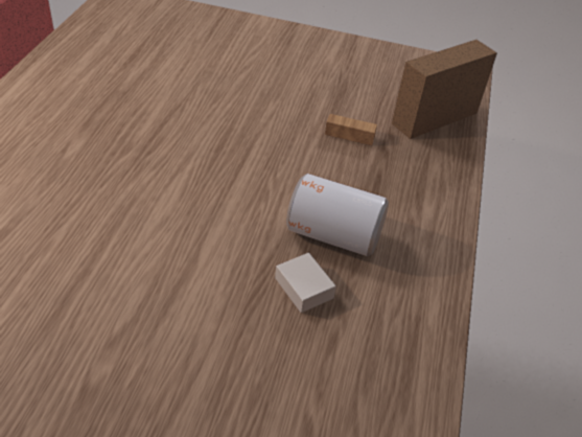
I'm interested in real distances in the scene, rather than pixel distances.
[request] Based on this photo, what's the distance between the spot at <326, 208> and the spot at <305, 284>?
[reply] around 96 mm
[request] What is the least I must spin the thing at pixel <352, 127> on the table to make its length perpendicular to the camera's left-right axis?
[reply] around 79°
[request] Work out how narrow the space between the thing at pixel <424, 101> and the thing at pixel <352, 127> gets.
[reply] around 44 mm
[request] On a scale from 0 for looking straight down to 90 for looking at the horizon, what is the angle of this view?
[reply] around 46°
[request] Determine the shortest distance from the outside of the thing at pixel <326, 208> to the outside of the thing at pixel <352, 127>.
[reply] around 158 mm
